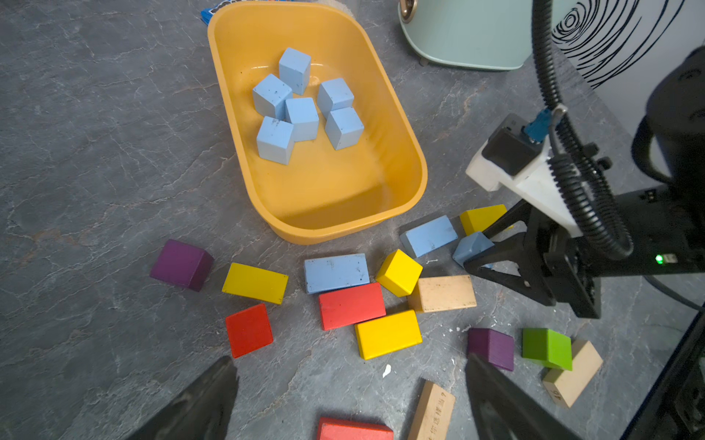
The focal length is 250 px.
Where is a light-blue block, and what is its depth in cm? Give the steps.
Location: (334, 272)
Endpoints: (305, 277), (367, 268)
Span in the image = sqrt((367 - 305)^2 + (277 - 268)^2) = 63 px
Real span: about 6.0 cm
Depth = focal length * real span / span in the image = 250 * 6.0 / 63 = 23.8 cm
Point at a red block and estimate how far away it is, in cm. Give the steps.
Location: (351, 306)
Endpoints: (321, 312), (383, 299)
Span in the image = sqrt((383 - 321)^2 + (312 - 299)^2) = 63 px
Real span: about 5.9 cm
Depth = focal length * real span / span in the image = 250 * 5.9 / 63 = 23.4 cm
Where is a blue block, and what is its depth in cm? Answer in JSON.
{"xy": [295, 63], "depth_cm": 28.1}
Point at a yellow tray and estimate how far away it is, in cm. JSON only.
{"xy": [326, 196], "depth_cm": 26.9}
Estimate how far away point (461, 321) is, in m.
0.26
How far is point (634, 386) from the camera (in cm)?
29.1
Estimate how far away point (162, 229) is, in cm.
22.2
